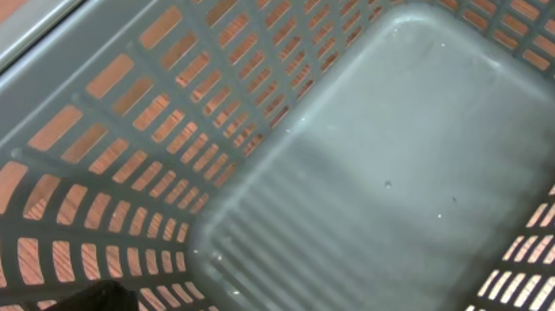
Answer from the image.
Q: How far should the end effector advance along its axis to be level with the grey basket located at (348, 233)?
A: 22.7 centimeters
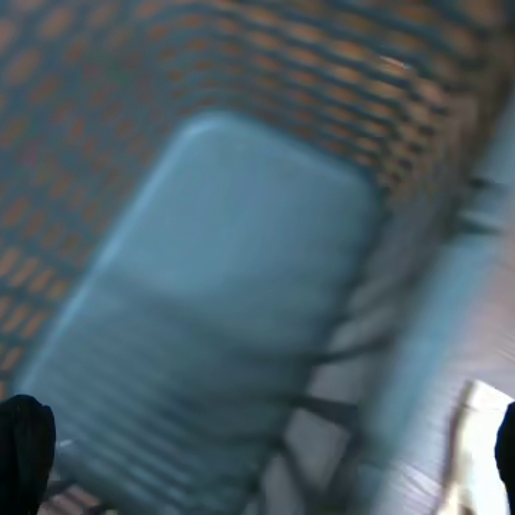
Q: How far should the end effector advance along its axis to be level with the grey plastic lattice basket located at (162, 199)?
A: 35.8 centimeters
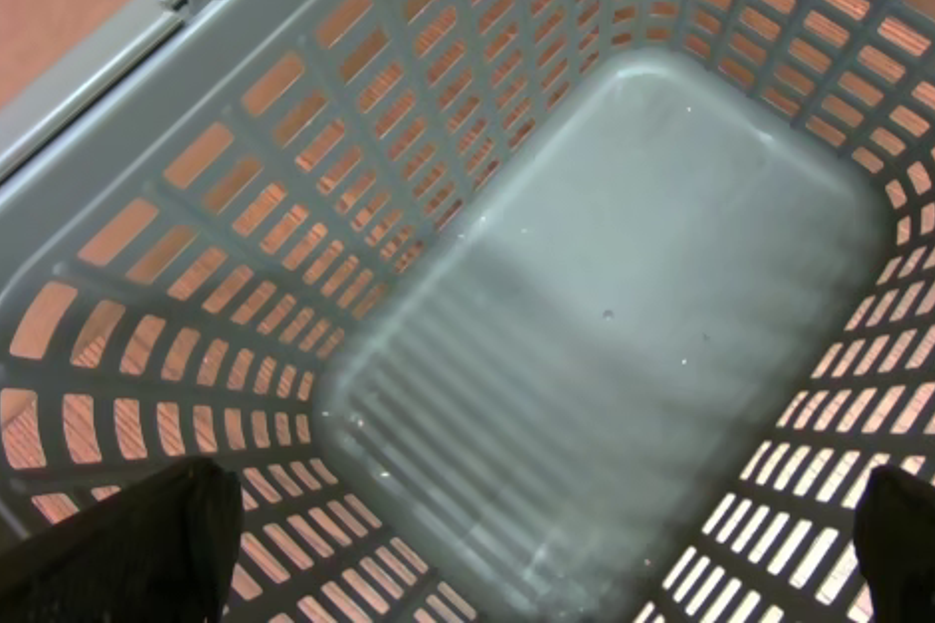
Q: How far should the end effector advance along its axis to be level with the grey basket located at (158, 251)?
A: 11.2 centimeters
